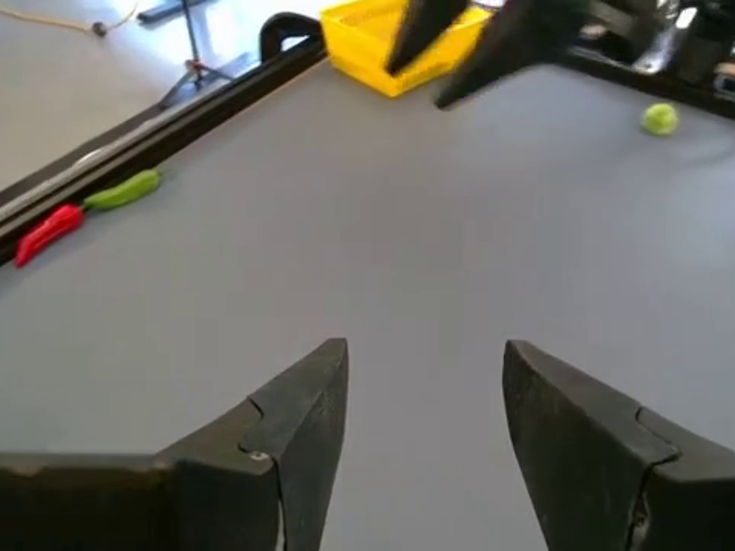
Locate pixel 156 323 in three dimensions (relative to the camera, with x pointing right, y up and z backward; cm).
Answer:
(-12.8, -2.9, -30.1)

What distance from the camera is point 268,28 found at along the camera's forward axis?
1.739 ft

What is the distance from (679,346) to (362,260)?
0.704 feet

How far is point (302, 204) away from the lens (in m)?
0.382

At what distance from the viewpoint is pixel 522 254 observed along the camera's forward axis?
36.2 cm

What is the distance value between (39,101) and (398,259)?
220.5 cm

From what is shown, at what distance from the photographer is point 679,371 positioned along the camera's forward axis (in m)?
0.304

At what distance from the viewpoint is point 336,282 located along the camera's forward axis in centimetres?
33.2

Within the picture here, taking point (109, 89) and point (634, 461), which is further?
point (109, 89)

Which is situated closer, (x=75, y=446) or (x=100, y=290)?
(x=75, y=446)

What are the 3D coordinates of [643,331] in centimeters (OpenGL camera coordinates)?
(18.2, -3.7, -32.3)

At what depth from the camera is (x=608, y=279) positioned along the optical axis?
1.153 feet

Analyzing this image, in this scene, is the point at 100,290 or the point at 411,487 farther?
the point at 100,290

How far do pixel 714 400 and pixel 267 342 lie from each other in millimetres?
270

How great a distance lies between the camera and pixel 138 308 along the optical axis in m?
0.308

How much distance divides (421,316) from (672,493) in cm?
26.6

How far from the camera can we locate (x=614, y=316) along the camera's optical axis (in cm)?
32.9

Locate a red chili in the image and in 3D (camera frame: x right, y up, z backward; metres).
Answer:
(49, 231), at (-0.213, 0.029, -0.332)
